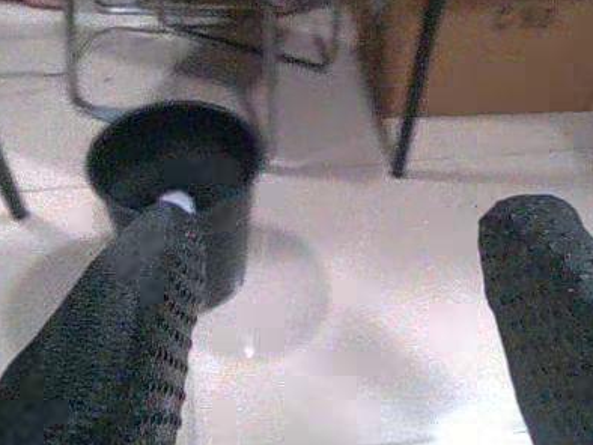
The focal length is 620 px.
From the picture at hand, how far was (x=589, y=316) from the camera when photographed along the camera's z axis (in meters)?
0.069

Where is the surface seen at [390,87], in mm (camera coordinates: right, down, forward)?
(183, -266, 1182)

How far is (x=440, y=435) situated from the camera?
841 mm

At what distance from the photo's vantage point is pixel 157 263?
3.08 inches

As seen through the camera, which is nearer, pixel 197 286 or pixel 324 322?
pixel 197 286

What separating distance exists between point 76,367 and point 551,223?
0.064 m

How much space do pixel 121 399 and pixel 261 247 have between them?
0.954 metres

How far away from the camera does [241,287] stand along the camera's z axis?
969mm

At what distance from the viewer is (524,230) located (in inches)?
3.43

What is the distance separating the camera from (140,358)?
6.8cm

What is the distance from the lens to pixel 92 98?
1239mm

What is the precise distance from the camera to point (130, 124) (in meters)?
0.869

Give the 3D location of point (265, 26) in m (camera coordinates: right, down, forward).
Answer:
(-0.049, -0.302, 0.910)

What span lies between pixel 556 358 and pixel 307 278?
0.912 metres

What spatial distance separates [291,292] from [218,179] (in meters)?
0.212

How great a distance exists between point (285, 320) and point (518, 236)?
0.863 meters

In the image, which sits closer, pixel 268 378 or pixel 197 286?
pixel 197 286

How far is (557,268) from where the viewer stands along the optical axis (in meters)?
0.078

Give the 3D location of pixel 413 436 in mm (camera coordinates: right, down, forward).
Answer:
(156, 288, 838)

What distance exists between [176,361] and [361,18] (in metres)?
1.340
